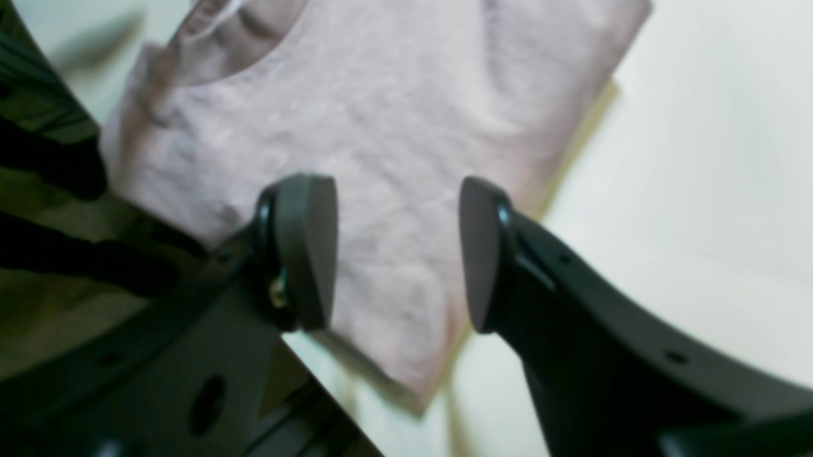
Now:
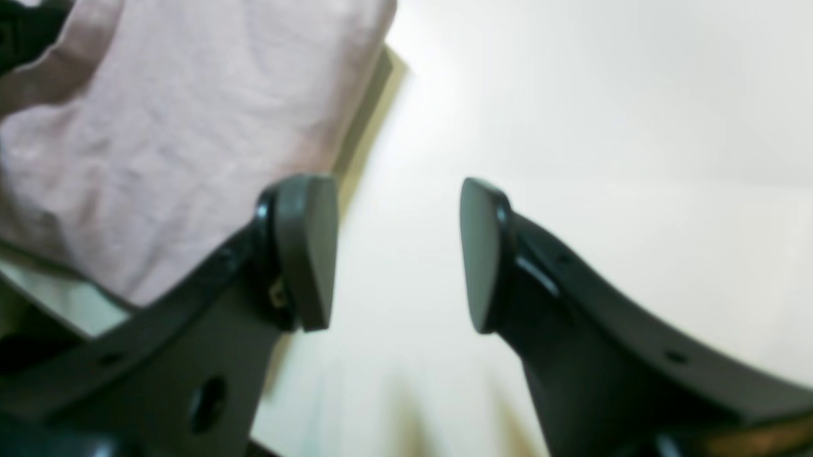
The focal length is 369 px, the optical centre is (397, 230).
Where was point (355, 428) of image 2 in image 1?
out of view
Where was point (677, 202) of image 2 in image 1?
out of view
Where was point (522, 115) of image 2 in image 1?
out of view
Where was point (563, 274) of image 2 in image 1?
on the gripper
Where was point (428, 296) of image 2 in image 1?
hidden
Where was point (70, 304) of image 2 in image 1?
hidden
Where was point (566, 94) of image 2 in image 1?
out of view
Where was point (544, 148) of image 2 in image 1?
out of view
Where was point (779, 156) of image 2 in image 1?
out of view
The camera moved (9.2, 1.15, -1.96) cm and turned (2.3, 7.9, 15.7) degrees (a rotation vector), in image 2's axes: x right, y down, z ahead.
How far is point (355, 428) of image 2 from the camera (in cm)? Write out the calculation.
Same point in image 1: out of view, so can't triangulate
Depth by eye ~ 19.5 cm
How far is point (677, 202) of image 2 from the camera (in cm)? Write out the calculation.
Same point in image 1: out of view, so can't triangulate
Depth by eye ~ 20.3 cm
